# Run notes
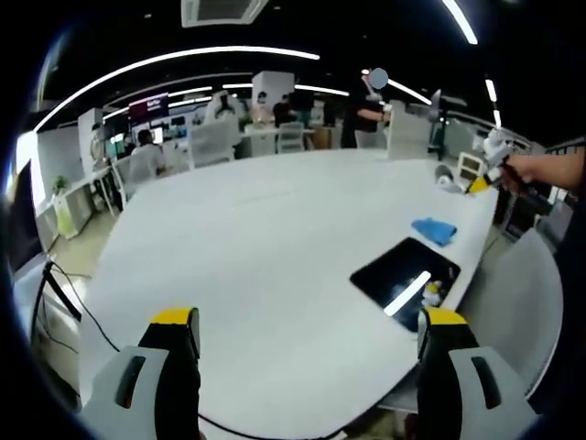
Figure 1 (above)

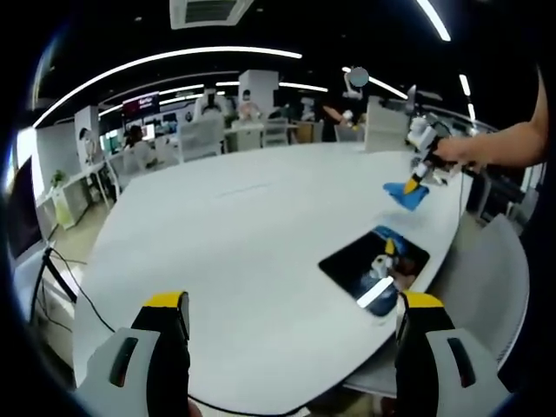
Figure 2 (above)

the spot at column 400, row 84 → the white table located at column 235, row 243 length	5314mm
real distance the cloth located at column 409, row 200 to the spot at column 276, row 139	3049mm
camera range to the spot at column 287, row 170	825mm
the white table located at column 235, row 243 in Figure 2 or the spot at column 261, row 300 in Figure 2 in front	The spot at column 261, row 300 in Figure 2
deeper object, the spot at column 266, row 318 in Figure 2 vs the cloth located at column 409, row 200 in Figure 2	The cloth located at column 409, row 200 in Figure 2
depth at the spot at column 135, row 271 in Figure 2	285mm
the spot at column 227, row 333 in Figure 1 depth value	229mm
